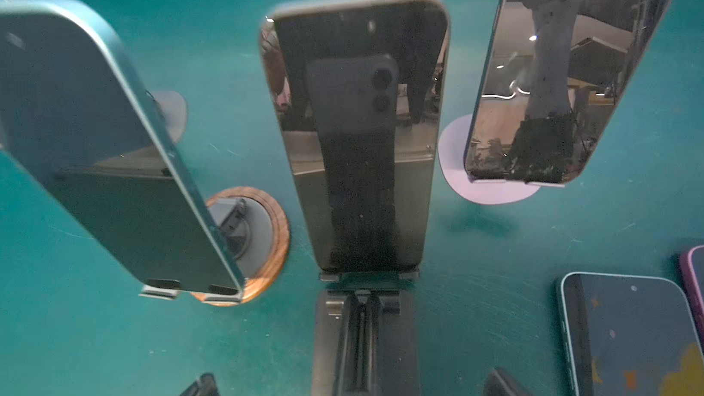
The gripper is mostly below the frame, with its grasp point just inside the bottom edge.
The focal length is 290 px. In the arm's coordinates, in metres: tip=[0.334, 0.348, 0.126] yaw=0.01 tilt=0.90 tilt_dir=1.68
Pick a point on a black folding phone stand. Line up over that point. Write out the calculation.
Black folding phone stand: pixel (360, 364)
Spot straight below the gripper: (355, 380)
Gap right in the picture ≈ 0.002 m
Gap up in the picture ≈ 0.006 m
Picture right, in the arm's axes = (cos(yaw), sin(yaw)) = (cos(0.01), sin(0.01)) = (1.000, 0.010)
Picture up, in the arm's axes = (-sin(yaw), cos(yaw)) = (-0.010, 1.000)
Move = gap right * picture right + gap up * picture up = 0.002 * (1.000, 0.010) + 0.006 * (-0.010, 1.000) = (0.002, 0.006) m
Target = tip + move = (0.334, 0.348) + (0.002, 0.006) = (0.336, 0.354) m
Distance to move = sqrt(0.002^2 + 0.006^2) = 0.006 m
Lined up before moving (within 0.02 m)? 0.006 < 0.02, so yes
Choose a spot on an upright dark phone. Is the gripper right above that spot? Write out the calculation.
Upright dark phone: pixel (355, 141)
Spot straight below the gripper: (355, 380)
Gap right in the picture ≈ 0.006 m
Gap up in the picture ≈ 0.093 m
Picture right, in the arm's axes = (cos(yaw), sin(yaw)) = (cos(0.01), sin(0.01)) = (1.000, 0.010)
Picture up, in the arm's axes = (-sin(yaw), cos(yaw)) = (-0.010, 1.000)
Move = gap right * picture right + gap up * picture up = 0.006 * (1.000, 0.010) + 0.093 * (-0.010, 1.000) = (0.005, 0.093) m
Target = tip + move = (0.334, 0.348) + (0.005, 0.093) = (0.339, 0.441) m
Distance to move = sqrt(0.005^2 + 0.093^2) = 0.093 m
Lined up (within 0.02 m)? 0.093 >= 0.02, so no
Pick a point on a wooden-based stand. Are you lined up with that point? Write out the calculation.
Wooden-based stand: pixel (275, 234)
Spot straight below the gripper: (355, 380)
Gap right in the picture ≈ -0.066 m
Gap up in the picture ≈ 0.094 m
Picture right, in the arm's axes = (cos(yaw), sin(yaw)) = (cos(0.01), sin(0.01)) = (1.000, 0.010)
Picture up, in the arm's axes = (-sin(yaw), cos(yaw)) = (-0.010, 1.000)
Move = gap right * picture right + gap up * picture up = -0.066 * (1.000, 0.010) + 0.094 * (-0.010, 1.000) = (-0.067, 0.093) m
Target = tip + move = (0.334, 0.348) + (-0.067, 0.093) = (0.267, 0.441) m
Distance to move = sqrt((-0.067)^2 + 0.093^2) = 0.115 m
Lined up (within 0.02 m)? 0.115 >= 0.02, so no
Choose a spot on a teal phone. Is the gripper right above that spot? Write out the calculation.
Teal phone: pixel (110, 141)
Spot straight below the gripper: (355, 380)
Gap right in the picture ≈ -0.081 m
Gap up in the picture ≈ 0.077 m
Picture right, in the arm's axes = (cos(yaw), sin(yaw)) = (cos(0.01), sin(0.01)) = (1.000, 0.010)
Picture up, in the arm's axes = (-sin(yaw), cos(yaw)) = (-0.010, 1.000)
Move = gap right * picture right + gap up * picture up = -0.081 * (1.000, 0.010) + 0.077 * (-0.010, 1.000) = (-0.082, 0.076) m
Target = tip + move = (0.334, 0.348) + (-0.082, 0.076) = (0.252, 0.424) m
Distance to move = sqrt((-0.082)^2 + 0.076^2) = 0.112 m
Lined up (within 0.02 m)? 0.112 >= 0.02, so no
